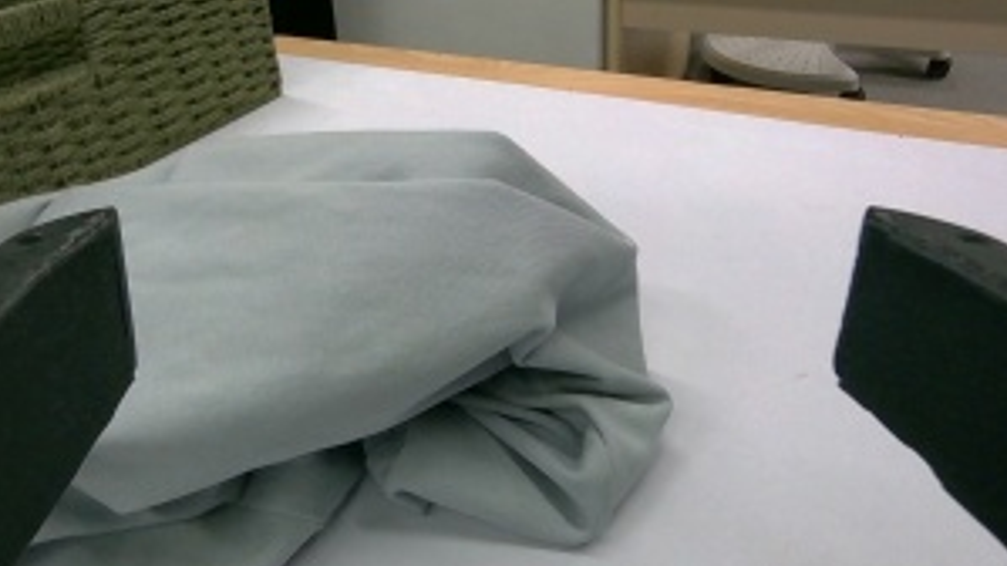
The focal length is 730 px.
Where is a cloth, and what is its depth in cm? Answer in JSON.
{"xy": [385, 311], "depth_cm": 19.2}
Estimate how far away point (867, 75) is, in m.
1.856
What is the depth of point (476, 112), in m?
0.498
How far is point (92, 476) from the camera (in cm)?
17.3
